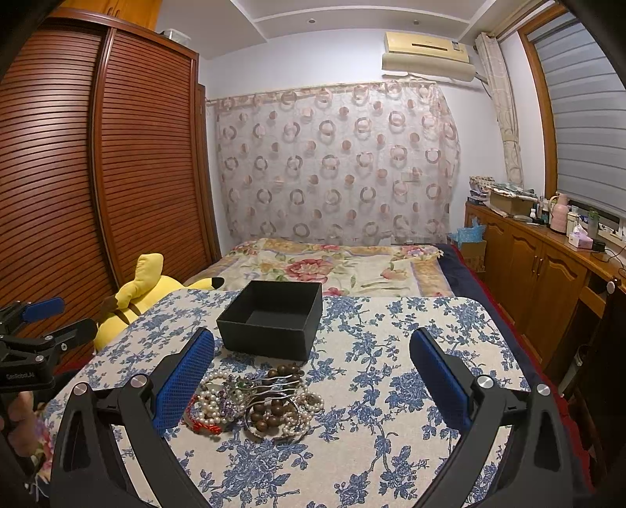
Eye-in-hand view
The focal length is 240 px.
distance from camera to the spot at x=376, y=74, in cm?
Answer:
Around 163 cm
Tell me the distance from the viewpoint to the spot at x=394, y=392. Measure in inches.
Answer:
Around 10 in
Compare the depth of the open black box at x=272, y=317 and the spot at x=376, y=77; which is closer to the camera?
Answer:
The open black box at x=272, y=317
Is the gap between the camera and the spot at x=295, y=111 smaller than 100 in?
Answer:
Yep
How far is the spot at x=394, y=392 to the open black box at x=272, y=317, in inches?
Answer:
Around 9 in
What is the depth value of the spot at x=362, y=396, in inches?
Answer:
Around 10 in
